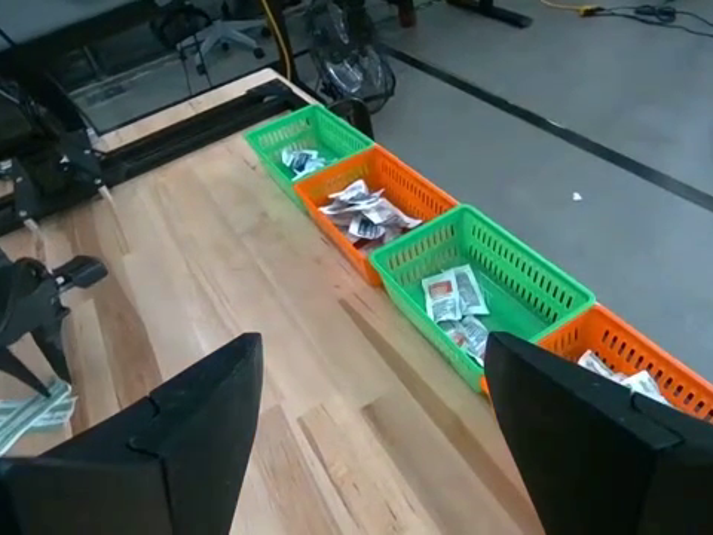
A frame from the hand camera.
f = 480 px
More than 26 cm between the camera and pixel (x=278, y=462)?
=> Yes
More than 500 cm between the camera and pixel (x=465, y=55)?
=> No
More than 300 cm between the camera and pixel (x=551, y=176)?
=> No
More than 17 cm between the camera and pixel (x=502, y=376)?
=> No
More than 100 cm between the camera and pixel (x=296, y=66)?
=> Yes
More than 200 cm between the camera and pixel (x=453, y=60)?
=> Yes
